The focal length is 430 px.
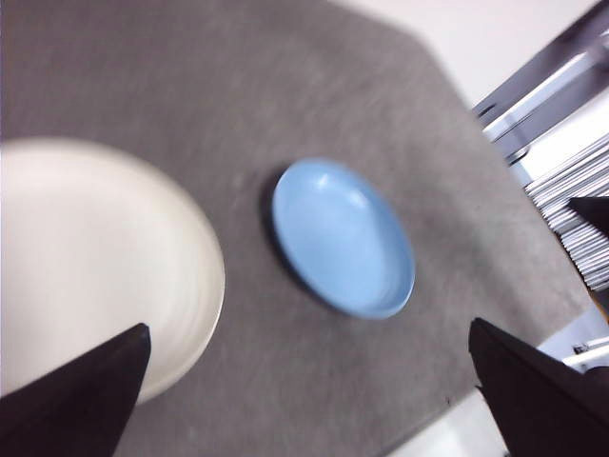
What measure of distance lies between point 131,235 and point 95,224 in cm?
2.8

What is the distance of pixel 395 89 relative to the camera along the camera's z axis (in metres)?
0.845

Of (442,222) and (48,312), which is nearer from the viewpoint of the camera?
(48,312)

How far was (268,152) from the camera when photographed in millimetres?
512

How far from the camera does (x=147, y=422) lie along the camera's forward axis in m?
0.290

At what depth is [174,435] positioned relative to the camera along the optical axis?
296 mm

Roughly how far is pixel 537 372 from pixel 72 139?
1.268 feet

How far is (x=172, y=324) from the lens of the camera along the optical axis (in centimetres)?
33.4

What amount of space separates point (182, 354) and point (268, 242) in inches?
6.02

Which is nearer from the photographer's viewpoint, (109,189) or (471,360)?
(109,189)

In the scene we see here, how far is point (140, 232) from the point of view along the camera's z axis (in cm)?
35.8

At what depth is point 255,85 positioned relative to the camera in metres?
0.567

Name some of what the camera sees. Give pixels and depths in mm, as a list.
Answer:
- white plate (90, 268): 319 mm

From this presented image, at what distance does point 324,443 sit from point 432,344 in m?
0.208

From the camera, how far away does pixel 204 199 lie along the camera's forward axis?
0.415m

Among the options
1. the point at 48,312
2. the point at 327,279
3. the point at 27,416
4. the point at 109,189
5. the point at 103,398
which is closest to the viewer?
the point at 27,416

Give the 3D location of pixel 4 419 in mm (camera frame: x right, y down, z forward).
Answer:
(-55, 34, 76)

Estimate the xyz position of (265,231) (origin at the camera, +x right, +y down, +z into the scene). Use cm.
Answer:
(-4.7, 0.3, 44.2)
